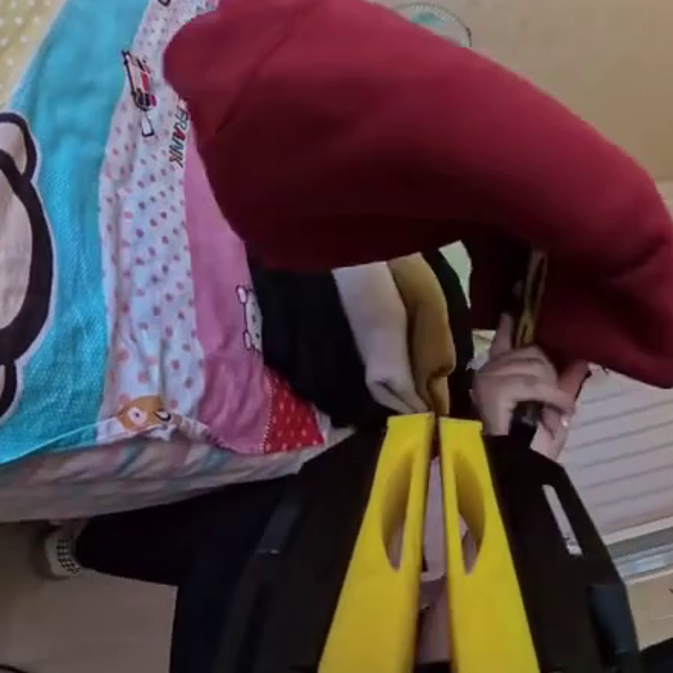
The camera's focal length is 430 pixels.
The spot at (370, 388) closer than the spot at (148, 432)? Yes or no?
no

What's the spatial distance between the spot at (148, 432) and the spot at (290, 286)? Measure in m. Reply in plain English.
Best guess: 0.263 meters.

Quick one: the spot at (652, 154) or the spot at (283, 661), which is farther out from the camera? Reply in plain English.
The spot at (652, 154) is the more distant one.

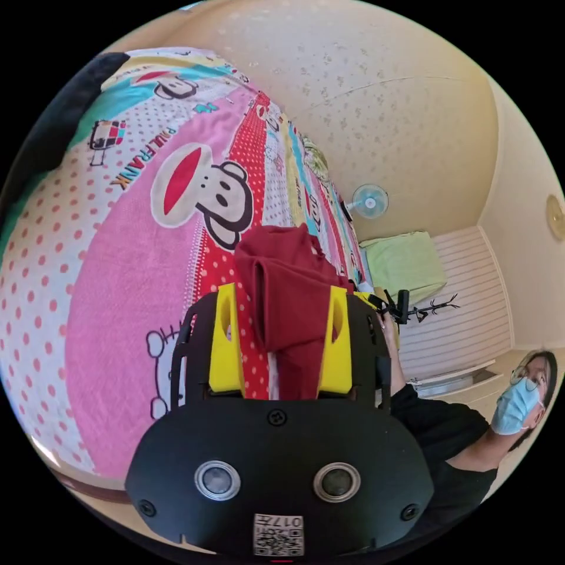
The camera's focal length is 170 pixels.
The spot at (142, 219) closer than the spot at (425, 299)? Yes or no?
yes

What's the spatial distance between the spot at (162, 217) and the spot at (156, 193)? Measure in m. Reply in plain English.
Best guess: 0.036 meters.

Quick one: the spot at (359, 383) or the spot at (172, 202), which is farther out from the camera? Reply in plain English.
The spot at (172, 202) is the more distant one.

